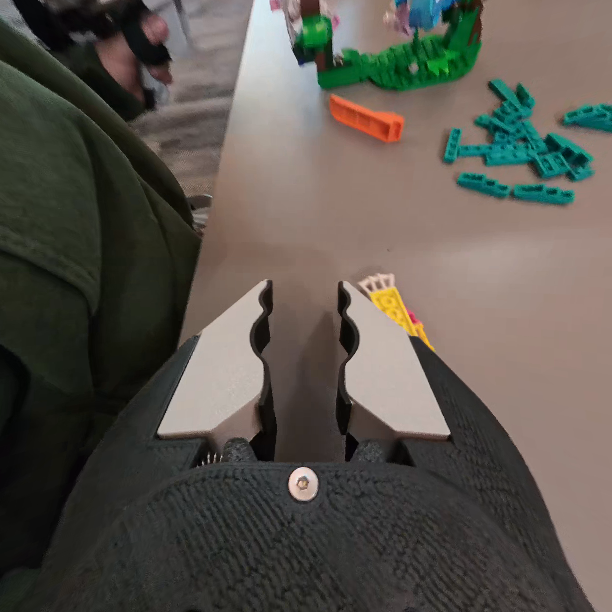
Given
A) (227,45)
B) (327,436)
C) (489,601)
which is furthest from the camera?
(227,45)

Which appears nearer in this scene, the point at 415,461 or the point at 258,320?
the point at 415,461

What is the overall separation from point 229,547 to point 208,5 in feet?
9.917

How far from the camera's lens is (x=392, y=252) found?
175mm

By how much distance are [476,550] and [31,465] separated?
0.190 metres

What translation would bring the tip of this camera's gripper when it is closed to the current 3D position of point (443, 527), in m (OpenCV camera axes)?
(0.024, 0.052, -0.109)

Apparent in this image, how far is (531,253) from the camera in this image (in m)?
0.159

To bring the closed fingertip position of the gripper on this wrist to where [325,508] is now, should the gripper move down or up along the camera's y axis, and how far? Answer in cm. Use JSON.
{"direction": "down", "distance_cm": 5.0}

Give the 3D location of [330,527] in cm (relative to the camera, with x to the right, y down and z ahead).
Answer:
(0.4, 3.8, 4.5)

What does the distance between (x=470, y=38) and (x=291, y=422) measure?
0.334m

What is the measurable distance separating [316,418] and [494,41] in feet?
1.185

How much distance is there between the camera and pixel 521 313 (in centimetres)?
14.7

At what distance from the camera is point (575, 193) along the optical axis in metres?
0.169

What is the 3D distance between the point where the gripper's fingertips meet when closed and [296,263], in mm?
34

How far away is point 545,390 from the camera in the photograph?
13.2cm

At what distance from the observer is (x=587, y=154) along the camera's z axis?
0.169 metres

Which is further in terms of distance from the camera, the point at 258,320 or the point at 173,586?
the point at 258,320

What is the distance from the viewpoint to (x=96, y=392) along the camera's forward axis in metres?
0.161

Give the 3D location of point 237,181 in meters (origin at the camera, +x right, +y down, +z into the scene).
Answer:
(-0.059, -0.108, 0.221)

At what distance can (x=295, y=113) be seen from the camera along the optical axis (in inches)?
9.50

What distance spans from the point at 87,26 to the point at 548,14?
43.4 centimetres

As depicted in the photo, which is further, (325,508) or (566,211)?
(566,211)

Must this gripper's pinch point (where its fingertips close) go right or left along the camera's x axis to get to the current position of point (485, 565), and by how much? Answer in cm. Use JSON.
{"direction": "right", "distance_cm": 2.9}

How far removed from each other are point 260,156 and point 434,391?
233 mm

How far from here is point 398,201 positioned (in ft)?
0.619

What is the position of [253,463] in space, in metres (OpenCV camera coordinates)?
(-0.011, 0.033, 0.053)

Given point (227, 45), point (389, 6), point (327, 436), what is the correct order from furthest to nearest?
1. point (227, 45)
2. point (389, 6)
3. point (327, 436)
